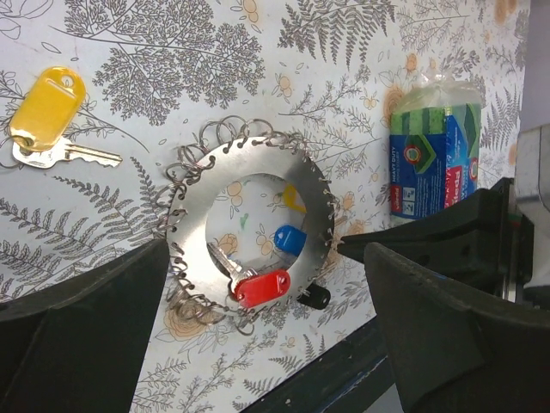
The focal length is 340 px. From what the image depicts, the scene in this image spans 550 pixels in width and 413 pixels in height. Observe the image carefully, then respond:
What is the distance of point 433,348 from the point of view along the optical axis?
8.7 cm

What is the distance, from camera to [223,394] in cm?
28.2

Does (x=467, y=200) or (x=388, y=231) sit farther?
(x=388, y=231)

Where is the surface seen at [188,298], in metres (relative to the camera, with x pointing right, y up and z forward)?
(-0.059, -0.065, 0.248)

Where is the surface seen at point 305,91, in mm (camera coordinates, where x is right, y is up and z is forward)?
(31, 99, 283)

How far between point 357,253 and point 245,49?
0.572 ft

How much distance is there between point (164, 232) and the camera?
0.23m

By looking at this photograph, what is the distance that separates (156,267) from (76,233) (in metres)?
0.09

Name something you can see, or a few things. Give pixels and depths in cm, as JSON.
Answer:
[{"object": "red key", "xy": [262, 286], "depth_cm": 26.3}, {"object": "yellow key", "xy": [47, 103], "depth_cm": 17.6}, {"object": "blue-green packet", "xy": [430, 146], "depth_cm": 32.7}, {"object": "blue key", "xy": [290, 239], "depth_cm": 28.8}, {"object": "black key", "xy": [314, 298], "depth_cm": 31.9}]

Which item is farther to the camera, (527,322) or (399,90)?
(399,90)

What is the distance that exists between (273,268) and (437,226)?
13.6 centimetres

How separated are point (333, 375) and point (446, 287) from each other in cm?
32.3

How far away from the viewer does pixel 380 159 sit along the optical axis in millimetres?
359

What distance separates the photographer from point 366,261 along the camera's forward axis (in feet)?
0.48

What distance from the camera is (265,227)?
0.28 meters

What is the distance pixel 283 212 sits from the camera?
28.9 cm

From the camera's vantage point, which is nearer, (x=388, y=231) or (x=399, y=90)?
(x=388, y=231)

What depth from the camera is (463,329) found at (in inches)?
2.91
